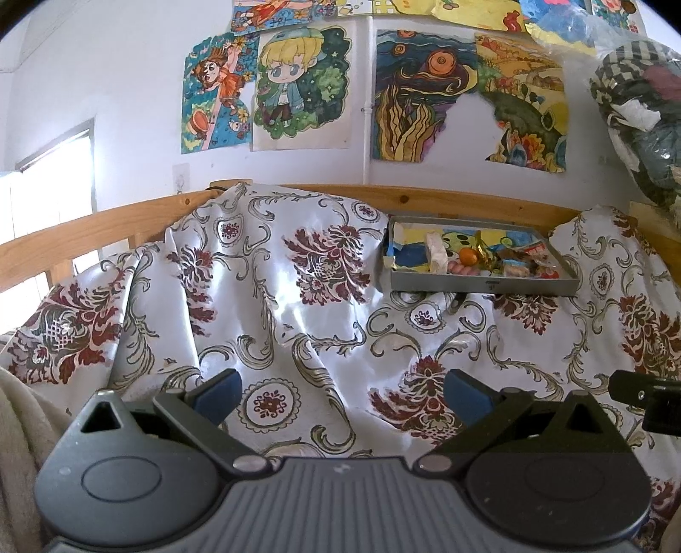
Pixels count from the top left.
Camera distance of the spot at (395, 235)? 65.9cm
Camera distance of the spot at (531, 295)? 47.4cm
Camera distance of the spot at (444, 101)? 64.2cm
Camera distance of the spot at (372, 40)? 60.5cm
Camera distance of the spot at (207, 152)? 77.6cm
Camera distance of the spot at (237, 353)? 35.5cm
